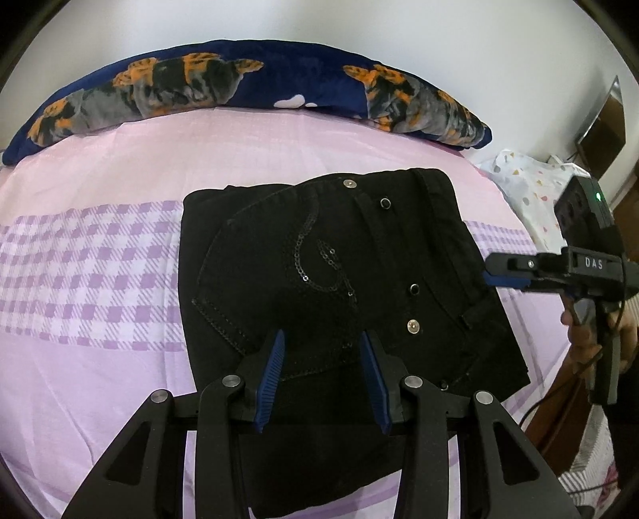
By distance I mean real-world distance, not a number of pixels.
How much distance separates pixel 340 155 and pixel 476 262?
23.1 cm

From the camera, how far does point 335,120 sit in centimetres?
37.5

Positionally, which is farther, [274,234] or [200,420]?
[274,234]

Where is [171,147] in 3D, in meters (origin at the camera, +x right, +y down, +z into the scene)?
(-0.184, -0.152, 0.233)

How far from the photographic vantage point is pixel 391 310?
14.2 cm

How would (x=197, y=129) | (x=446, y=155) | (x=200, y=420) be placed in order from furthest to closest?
(x=446, y=155) > (x=197, y=129) > (x=200, y=420)

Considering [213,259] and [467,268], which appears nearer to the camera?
[213,259]

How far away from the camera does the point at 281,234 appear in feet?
0.471

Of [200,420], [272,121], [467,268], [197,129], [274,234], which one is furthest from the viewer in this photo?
[272,121]

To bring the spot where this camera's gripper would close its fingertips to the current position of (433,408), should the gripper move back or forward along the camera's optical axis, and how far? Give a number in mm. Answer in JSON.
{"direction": "back", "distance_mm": 69}

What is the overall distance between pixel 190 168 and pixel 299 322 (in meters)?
0.211

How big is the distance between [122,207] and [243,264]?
161 mm

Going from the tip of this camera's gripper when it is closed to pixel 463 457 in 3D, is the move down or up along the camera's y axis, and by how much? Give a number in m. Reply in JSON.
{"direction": "down", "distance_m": 0.024}

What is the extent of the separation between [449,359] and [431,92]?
19.62 inches

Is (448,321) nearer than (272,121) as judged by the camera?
Yes

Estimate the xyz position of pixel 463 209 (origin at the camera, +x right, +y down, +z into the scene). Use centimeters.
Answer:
(23.5, -10.0, 34.4)

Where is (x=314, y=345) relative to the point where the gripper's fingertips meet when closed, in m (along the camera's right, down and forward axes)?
(-0.003, 0.006, -0.003)

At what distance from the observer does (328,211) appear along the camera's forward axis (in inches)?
5.99

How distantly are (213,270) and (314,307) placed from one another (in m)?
0.062

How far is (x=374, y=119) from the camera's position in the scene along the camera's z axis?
396mm

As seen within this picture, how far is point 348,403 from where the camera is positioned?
11.9cm

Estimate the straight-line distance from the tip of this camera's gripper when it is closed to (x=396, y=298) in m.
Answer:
0.052

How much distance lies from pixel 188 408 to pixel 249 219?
0.112 meters

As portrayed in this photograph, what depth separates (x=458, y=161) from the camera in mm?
484

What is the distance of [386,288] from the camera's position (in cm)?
14.5

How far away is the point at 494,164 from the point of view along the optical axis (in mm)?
672

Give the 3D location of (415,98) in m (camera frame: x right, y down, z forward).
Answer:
(0.183, -0.331, 0.363)
